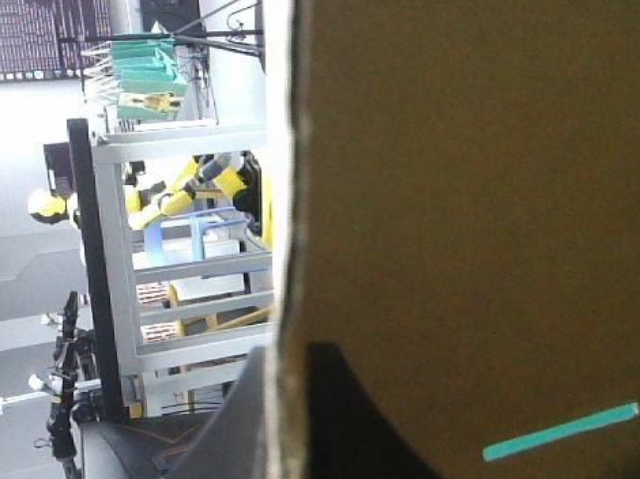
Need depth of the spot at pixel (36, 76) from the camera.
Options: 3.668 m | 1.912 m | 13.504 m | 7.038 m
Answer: 3.668 m
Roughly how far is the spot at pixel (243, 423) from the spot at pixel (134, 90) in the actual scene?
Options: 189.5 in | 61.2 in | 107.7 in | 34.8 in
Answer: 107.7 in
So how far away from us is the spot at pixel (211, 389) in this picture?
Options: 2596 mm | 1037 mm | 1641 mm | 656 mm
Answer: 1641 mm
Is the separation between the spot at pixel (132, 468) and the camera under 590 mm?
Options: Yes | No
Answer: No
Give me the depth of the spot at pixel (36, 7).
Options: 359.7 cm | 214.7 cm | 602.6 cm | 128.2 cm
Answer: 359.7 cm
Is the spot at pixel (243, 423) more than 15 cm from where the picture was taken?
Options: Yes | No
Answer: No
